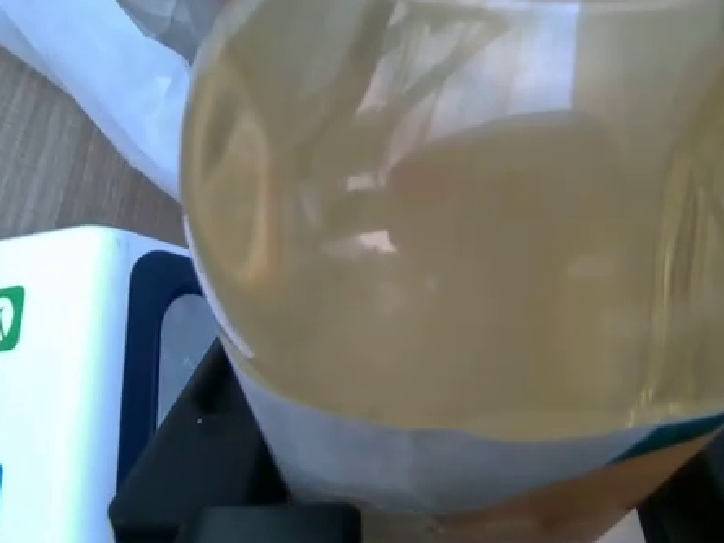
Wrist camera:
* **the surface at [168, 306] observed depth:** 17cm
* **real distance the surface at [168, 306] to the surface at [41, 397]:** 4cm
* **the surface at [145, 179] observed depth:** 24cm
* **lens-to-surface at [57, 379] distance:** 15cm
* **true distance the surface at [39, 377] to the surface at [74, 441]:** 2cm
